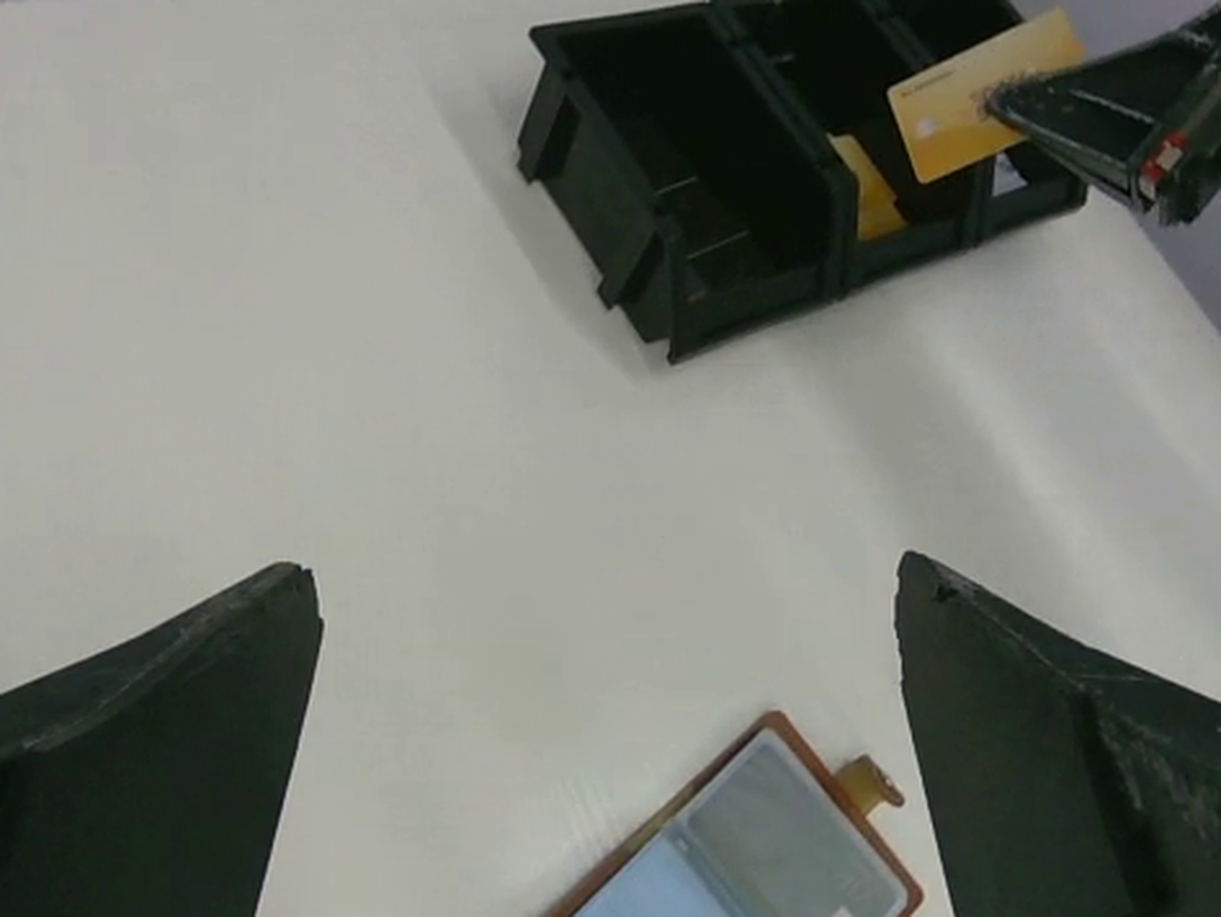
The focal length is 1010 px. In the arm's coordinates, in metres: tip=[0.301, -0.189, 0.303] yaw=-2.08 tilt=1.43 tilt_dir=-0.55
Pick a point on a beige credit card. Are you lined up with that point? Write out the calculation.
Beige credit card: pixel (946, 124)
Going straight down, the gripper lands at: (374, 881)
Error right in the image ≈ 0.217 m
Error up in the image ≈ 0.334 m
Image right, in the arm's axes = (cos(yaw), sin(yaw)) = (cos(-2.08), sin(-2.08)) = (-0.487, -0.873)
Image up, in the arm's axes = (-sin(yaw), cos(yaw)) = (0.873, -0.487)
Move = error right × image right + error up × image up = 0.217 × (-0.487, -0.873) + 0.334 × (0.873, -0.487) = (0.186, -0.352) m
Goal = tip + move = (0.301, -0.189) + (0.186, -0.352) = (0.487, -0.541) m
Length of the move = √(0.186² + (-0.352)²) = 0.398 m
Lined up (within 0.02 m)? 0.398 ≥ 0.02, so no
